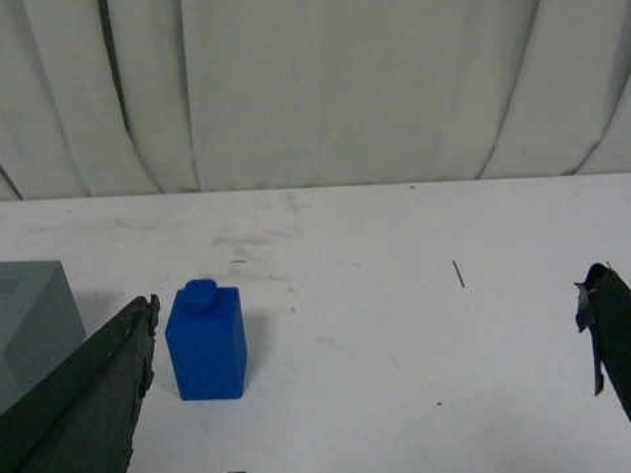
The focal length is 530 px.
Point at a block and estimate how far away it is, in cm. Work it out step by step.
Position in the image: (205, 334)
Endpoints: (168, 345), (244, 335)
Span in the image = sqrt((244 - 168)^2 + (345 - 335)^2) = 77 px
True span: about 5.2 cm
Distance from the camera = focal length * true span / span in the image = 530 * 5.2 / 77 = 35.8 cm
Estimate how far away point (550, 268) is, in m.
0.498
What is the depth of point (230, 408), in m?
0.374
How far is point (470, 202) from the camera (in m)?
0.598
